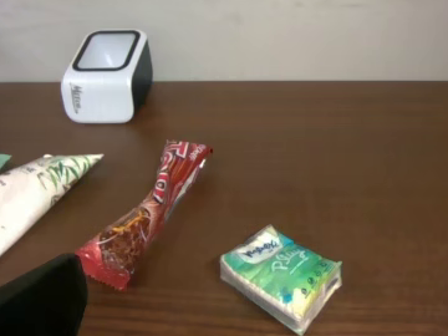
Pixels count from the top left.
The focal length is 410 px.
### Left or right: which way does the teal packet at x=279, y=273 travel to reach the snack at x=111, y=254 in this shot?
Left

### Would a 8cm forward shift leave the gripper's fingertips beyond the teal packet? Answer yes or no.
No

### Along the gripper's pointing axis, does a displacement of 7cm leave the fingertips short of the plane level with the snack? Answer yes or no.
Yes

